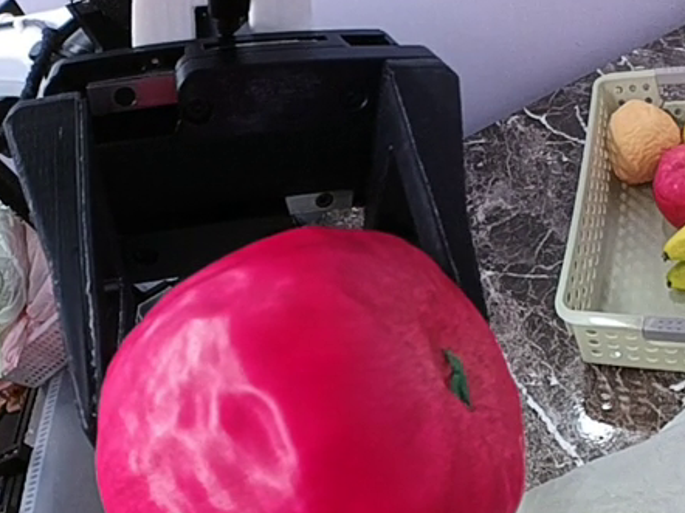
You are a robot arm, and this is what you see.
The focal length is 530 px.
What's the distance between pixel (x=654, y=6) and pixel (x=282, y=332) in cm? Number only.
81.1

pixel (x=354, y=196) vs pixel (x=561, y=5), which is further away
pixel (x=561, y=5)

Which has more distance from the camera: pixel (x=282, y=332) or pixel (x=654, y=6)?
pixel (x=654, y=6)

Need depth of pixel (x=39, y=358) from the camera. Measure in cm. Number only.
72.0

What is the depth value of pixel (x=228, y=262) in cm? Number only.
7.7

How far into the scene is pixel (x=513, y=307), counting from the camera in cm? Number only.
46.0

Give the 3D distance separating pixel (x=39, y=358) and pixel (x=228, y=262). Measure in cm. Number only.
80.1

